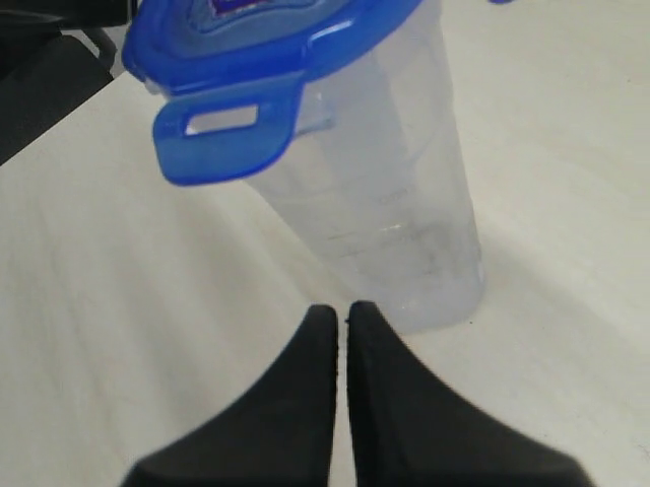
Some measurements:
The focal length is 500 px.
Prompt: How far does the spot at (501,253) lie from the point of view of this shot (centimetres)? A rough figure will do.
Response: 25

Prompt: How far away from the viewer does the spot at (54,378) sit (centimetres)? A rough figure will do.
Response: 32

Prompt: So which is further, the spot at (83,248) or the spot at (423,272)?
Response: spot at (83,248)

